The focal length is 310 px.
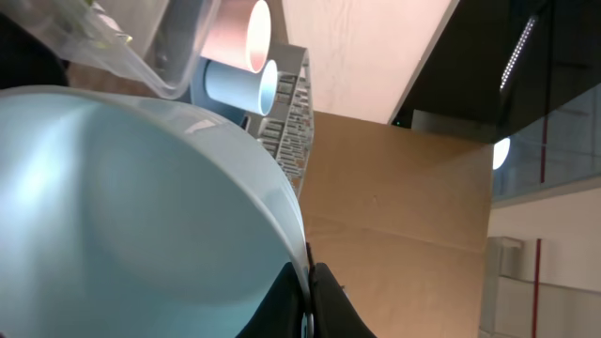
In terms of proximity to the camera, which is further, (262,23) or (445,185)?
(445,185)

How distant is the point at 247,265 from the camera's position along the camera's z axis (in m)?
0.146

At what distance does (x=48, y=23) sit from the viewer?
0.150 m

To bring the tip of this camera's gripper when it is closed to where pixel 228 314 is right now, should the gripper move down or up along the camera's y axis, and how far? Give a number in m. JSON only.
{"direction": "down", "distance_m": 0.037}

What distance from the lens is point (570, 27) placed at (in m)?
0.691

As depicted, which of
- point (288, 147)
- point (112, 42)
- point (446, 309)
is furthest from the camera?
point (446, 309)

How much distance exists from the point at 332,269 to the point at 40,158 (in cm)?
106.7

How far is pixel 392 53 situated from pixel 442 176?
564mm

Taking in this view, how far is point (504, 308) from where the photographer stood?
2199 mm

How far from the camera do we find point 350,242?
3.651ft

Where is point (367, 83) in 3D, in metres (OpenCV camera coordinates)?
(0.202, -0.271, 0.953)

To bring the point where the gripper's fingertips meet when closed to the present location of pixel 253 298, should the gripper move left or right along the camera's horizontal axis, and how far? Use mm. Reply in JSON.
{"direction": "left", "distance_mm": 23}

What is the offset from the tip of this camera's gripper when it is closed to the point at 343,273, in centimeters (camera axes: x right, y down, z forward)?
(14.5, 33.8, 99.6)

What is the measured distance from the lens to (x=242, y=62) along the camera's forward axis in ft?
1.089

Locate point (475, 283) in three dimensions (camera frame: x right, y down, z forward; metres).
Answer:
(0.602, 0.395, 1.054)

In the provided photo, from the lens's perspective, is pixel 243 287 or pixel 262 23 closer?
pixel 243 287

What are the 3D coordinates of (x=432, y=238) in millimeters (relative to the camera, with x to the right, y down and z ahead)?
(467, 249, 1097)

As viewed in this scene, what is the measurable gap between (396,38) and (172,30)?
65.5 cm

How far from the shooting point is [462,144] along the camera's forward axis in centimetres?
116.3

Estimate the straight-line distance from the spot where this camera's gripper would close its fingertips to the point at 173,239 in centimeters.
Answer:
8.8

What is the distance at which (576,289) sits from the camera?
201.1cm

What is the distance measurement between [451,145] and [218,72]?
3.359 feet

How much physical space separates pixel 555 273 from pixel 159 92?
2.668 metres

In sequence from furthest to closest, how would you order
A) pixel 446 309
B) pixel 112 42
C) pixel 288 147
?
1. pixel 446 309
2. pixel 288 147
3. pixel 112 42

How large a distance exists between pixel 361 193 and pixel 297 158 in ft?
1.040

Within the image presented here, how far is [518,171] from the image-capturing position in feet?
5.451

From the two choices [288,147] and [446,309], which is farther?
[446,309]
